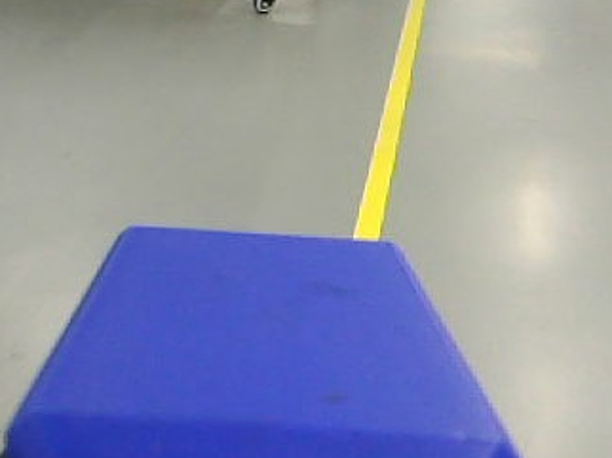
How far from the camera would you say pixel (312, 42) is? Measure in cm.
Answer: About 301.7 centimeters
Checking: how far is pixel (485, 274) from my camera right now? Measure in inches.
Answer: About 76.6 inches
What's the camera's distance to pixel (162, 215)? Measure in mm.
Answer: About 2081 millimeters
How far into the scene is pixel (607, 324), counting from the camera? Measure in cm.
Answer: About 182.8 centimeters
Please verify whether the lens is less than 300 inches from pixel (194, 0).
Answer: Yes
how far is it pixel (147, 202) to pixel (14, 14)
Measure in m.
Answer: About 1.335 meters
